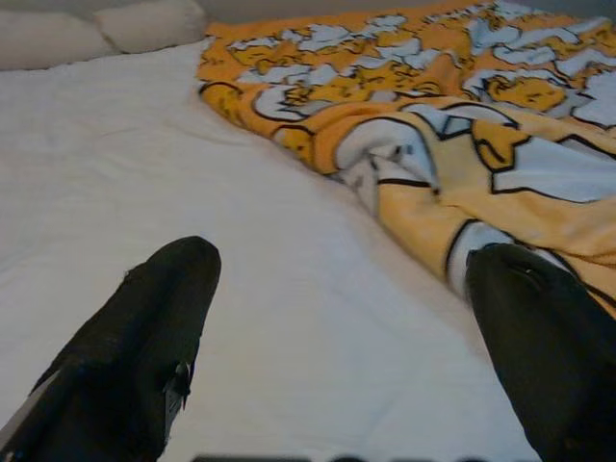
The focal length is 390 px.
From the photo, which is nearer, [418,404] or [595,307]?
[595,307]

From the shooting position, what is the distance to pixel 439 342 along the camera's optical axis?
290mm

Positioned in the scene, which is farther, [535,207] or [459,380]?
[535,207]

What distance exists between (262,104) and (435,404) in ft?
1.54

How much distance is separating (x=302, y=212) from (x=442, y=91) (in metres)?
0.34

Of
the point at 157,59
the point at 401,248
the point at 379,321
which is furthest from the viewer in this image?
the point at 157,59

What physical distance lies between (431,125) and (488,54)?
1.613ft

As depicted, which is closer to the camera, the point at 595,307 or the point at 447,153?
the point at 595,307

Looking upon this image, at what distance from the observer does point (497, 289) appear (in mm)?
87

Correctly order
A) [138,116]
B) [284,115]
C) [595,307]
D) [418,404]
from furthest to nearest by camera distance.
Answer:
[138,116] → [284,115] → [418,404] → [595,307]

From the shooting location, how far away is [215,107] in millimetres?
666

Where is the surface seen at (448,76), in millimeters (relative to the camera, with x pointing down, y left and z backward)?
(-258, -228, -652)

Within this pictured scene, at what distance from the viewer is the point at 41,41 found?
39.77 inches

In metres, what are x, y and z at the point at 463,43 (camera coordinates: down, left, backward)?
(-0.364, -0.295, -0.758)

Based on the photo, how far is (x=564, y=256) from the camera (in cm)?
31.1

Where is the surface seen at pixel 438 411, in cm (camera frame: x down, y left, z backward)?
(11.7, -8.3, -25.5)

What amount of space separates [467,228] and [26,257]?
440 mm

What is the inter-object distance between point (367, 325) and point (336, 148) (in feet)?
0.69

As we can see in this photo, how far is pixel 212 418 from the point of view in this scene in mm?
268

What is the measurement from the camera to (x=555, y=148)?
0.39 meters

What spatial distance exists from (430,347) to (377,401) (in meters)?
0.06

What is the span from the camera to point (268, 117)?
21.49 inches

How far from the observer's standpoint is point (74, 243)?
428 mm
